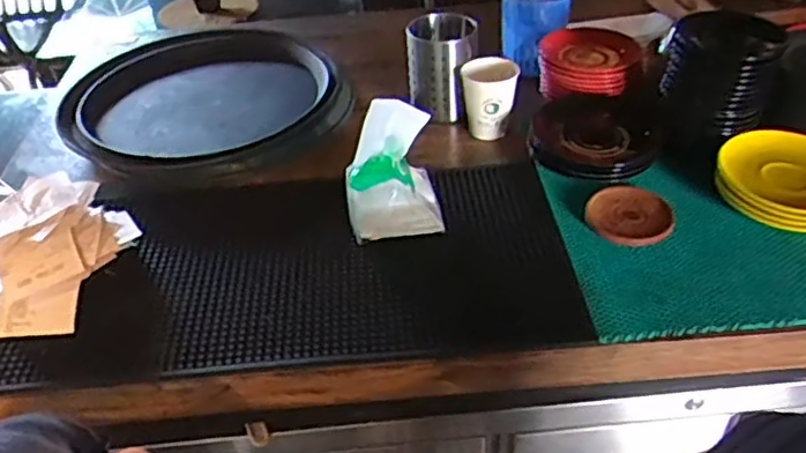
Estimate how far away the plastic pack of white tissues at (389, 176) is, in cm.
79.7
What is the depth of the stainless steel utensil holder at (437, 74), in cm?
98.8
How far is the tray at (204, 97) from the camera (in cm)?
102.5
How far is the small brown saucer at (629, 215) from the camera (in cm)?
82.8
